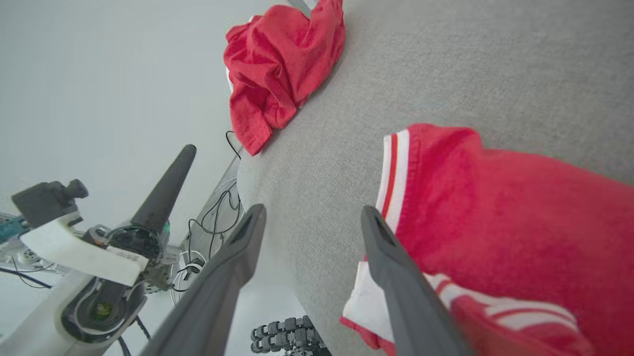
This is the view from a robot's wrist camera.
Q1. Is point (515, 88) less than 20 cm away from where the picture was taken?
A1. yes

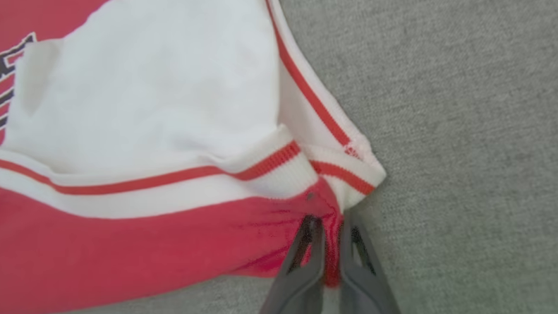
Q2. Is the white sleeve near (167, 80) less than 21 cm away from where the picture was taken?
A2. yes

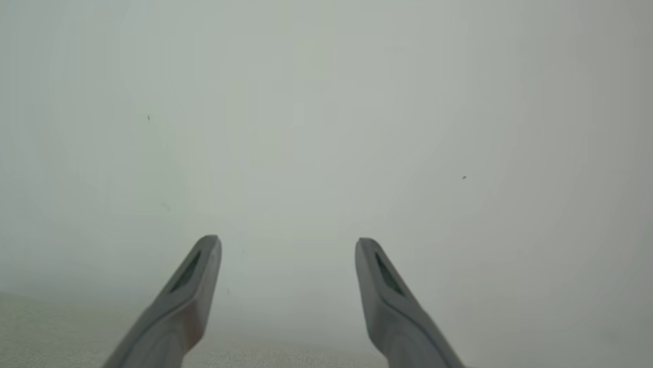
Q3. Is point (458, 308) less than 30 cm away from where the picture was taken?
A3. no

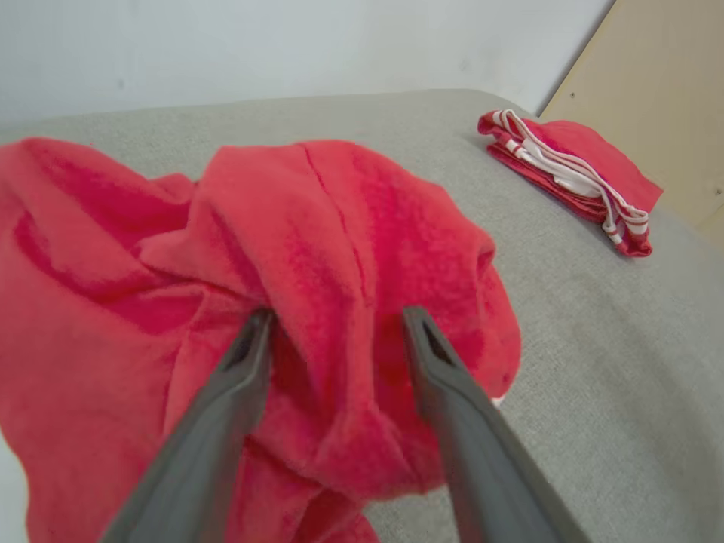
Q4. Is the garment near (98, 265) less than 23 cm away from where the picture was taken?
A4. yes

